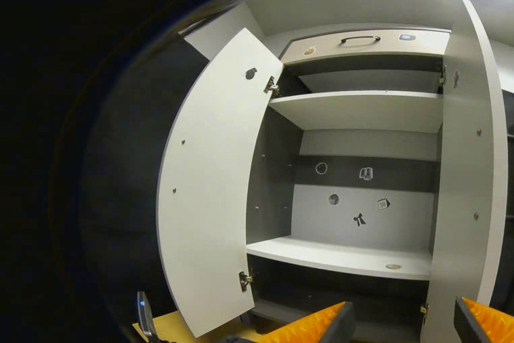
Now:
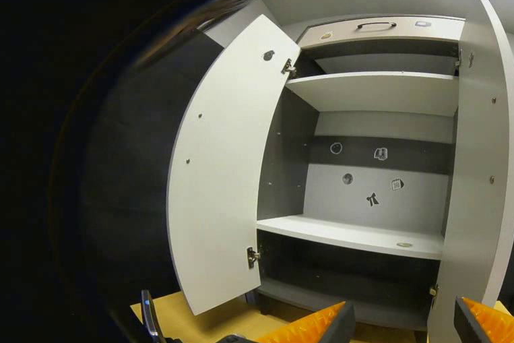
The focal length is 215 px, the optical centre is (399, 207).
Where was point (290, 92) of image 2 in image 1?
[273, 112]
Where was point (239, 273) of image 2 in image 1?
[232, 295]
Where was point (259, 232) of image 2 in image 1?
[248, 256]
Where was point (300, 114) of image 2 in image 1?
[284, 134]
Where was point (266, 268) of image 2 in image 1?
[258, 290]
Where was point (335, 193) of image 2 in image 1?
[321, 214]
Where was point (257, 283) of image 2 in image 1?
[251, 305]
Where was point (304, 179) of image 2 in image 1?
[290, 200]
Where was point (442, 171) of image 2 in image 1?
[428, 189]
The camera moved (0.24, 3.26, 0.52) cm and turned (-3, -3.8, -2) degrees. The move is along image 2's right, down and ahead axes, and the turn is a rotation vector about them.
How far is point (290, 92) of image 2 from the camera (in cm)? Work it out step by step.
Same point in image 1: (273, 112)
Lens distortion: too large to triangulate
Depth ≈ 48.3 cm
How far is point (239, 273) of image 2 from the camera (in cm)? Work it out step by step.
Same point in image 1: (232, 295)
Lens distortion: too large to triangulate
Depth ≈ 41.0 cm
